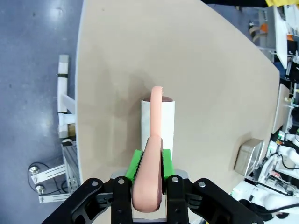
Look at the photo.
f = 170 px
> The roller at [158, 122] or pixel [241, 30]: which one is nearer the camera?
roller at [158, 122]
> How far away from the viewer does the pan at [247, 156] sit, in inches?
20.0
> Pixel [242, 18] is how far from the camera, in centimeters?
237.4
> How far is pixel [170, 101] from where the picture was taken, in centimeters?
20.2
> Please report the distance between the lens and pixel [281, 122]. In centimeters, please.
200.1
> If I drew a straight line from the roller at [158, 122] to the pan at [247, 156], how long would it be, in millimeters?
495
